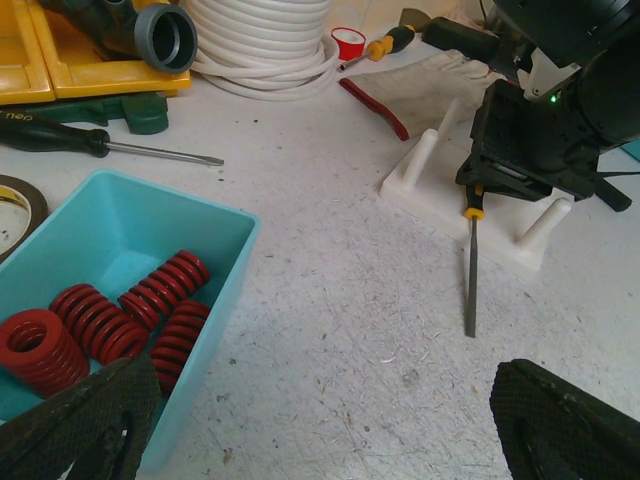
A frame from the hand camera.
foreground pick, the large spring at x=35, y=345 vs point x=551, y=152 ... The large spring at x=35, y=345
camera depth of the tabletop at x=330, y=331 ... 28.1 cm
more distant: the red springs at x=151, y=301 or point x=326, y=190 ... Point x=326, y=190
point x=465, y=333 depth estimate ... 30.3 cm
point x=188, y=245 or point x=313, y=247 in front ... Point x=188, y=245
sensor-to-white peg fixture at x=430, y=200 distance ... 37.4 cm
